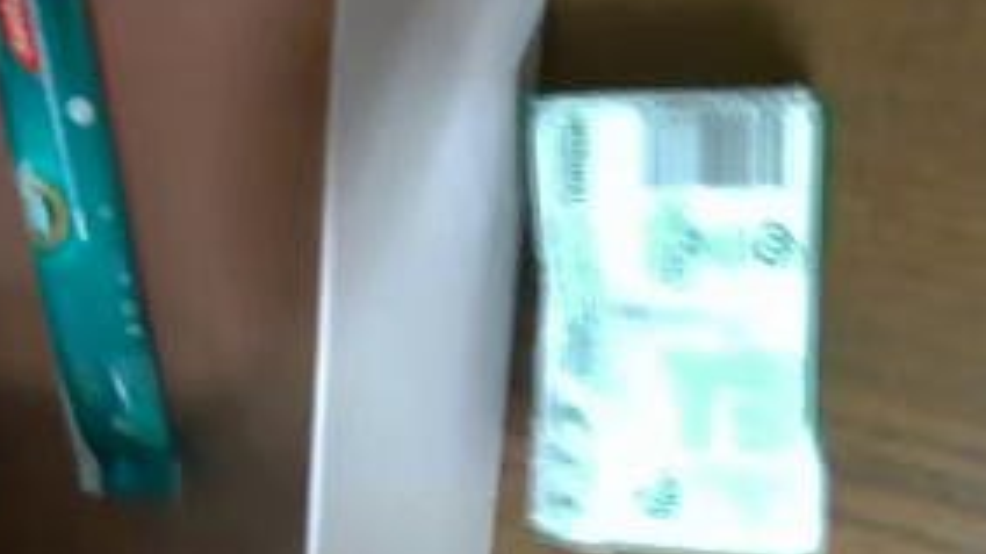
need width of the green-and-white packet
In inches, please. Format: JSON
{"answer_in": 2.0}
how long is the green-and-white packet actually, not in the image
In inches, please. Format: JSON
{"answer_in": 3.4}
